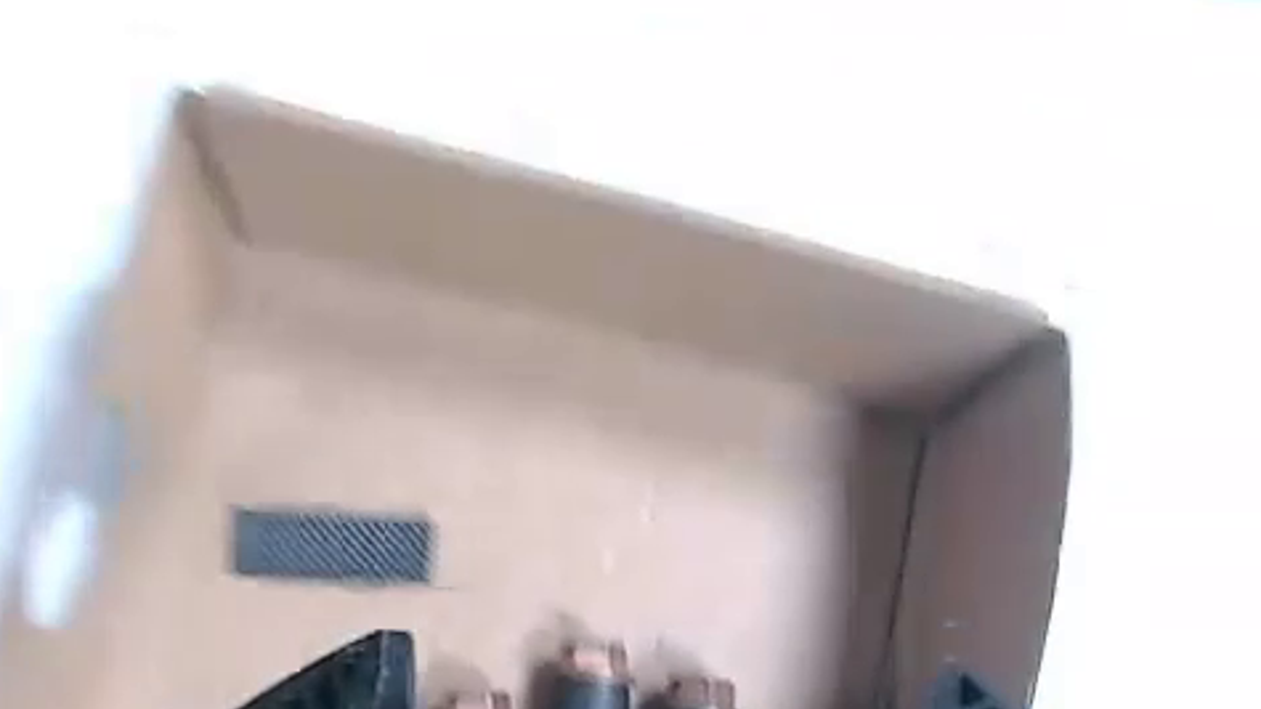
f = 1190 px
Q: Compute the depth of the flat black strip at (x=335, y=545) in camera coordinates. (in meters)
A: 0.295
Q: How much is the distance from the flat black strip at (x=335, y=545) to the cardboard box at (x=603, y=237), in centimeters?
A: 9.9
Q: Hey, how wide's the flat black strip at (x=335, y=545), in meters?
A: 0.018
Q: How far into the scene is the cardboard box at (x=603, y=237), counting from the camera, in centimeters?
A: 26.8
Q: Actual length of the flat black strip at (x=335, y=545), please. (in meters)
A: 0.052
